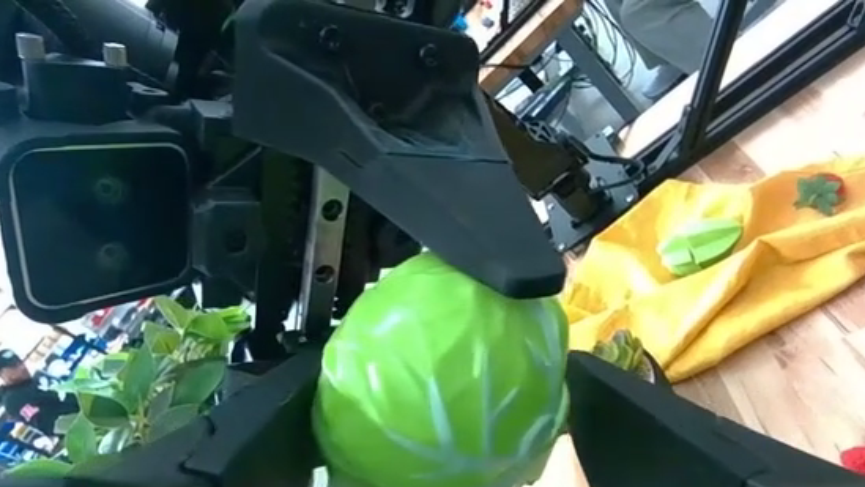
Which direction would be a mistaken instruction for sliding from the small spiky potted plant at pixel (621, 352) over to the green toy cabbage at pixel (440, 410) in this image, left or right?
right
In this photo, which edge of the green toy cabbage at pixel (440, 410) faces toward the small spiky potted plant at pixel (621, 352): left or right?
right
